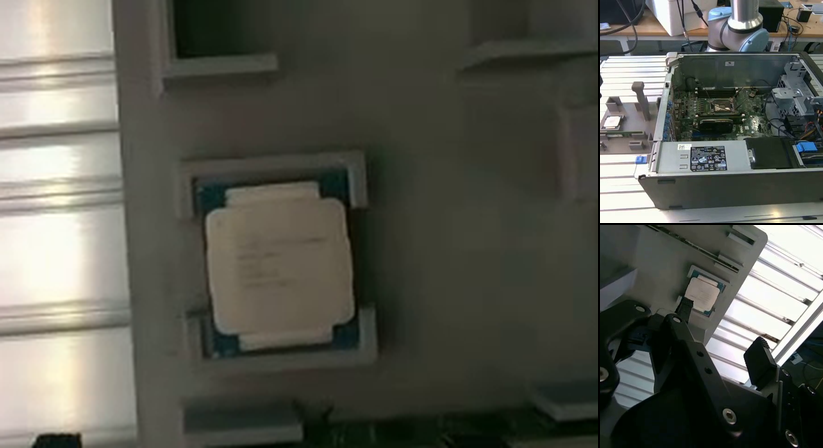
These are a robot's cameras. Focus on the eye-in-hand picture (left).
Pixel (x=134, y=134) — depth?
0.279 meters
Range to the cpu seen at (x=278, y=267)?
0.274 meters
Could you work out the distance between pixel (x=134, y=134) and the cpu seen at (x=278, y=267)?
0.061 meters
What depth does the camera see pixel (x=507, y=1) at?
0.291 meters
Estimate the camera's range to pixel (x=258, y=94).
0.283 meters
